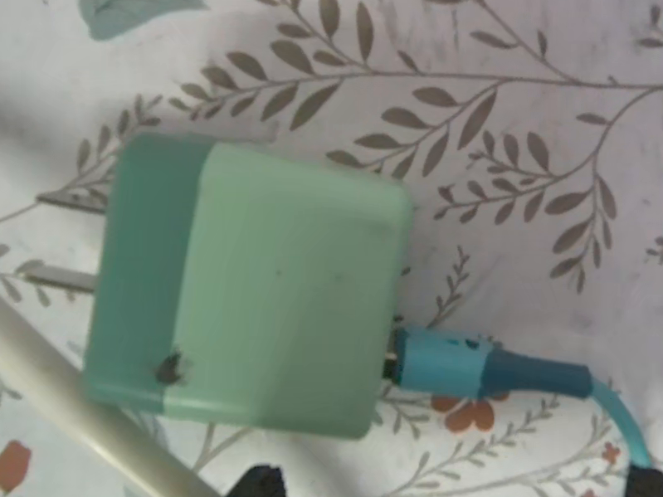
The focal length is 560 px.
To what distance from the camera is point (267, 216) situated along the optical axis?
91mm

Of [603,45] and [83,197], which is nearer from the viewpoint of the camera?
[603,45]

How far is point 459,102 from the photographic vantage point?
0.107 metres

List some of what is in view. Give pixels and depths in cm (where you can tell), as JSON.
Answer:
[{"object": "mint charger block", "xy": [250, 285], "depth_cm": 9.3}, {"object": "teal cable", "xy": [466, 359]}]

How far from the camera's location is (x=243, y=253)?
92mm

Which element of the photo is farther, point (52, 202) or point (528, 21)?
point (52, 202)

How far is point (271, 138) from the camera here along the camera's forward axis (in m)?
0.115

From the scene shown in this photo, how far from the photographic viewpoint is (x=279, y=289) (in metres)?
0.092

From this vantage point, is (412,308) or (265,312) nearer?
(265,312)

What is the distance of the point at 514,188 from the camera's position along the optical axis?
108 millimetres

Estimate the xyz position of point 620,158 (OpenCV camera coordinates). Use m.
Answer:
(0.059, -0.017, 0.103)

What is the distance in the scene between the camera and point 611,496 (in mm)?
114

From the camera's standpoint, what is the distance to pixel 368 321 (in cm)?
9.1

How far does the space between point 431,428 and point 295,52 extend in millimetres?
77

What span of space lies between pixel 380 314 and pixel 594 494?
66mm

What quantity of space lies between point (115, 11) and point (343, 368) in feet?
0.257

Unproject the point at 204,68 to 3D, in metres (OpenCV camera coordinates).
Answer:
(-0.024, -0.034, 0.115)

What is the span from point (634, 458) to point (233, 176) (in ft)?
0.316
